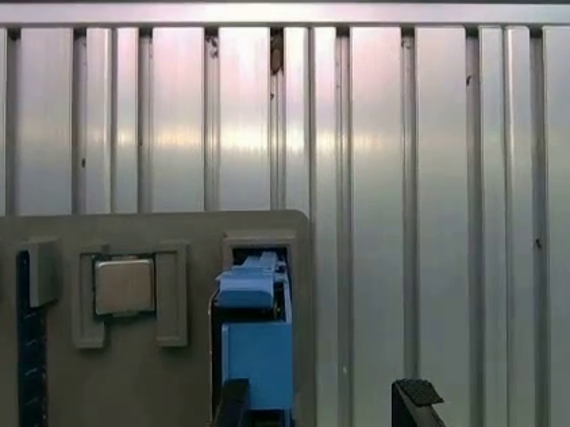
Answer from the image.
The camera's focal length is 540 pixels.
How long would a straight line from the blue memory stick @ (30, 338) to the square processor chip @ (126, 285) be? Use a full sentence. The 3D distance between the blue memory stick @ (30, 338) and the square processor chip @ (126, 285) comes to 5.9 cm.
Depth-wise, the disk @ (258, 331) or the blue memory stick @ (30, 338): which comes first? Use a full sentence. Between the disk @ (258, 331) and the blue memory stick @ (30, 338), the one more in the foreground is the disk.
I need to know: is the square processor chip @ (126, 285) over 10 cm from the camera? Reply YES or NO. YES
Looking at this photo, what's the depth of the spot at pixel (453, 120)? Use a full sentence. Relative to the camera, the spot at pixel (453, 120) sits at a depth of 32.5 cm.
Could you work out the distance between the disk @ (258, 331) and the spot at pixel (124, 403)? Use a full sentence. As the crow flies, the disk @ (258, 331) to the spot at pixel (124, 403) is 18.9 cm.
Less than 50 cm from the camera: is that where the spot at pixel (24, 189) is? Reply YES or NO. YES
